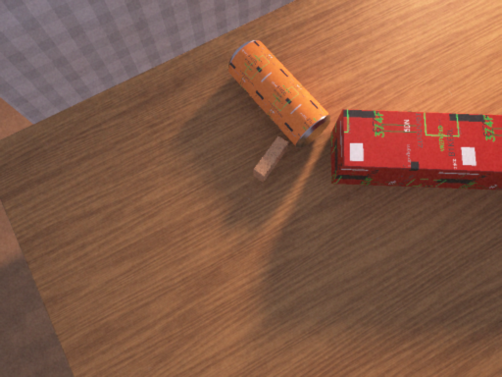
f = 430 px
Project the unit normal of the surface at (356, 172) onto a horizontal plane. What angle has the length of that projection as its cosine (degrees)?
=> about 0°
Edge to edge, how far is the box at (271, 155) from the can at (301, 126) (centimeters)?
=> about 0.4 centimetres
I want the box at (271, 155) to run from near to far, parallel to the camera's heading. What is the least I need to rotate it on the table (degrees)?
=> about 34°
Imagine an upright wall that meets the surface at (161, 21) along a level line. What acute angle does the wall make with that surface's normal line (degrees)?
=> about 90°
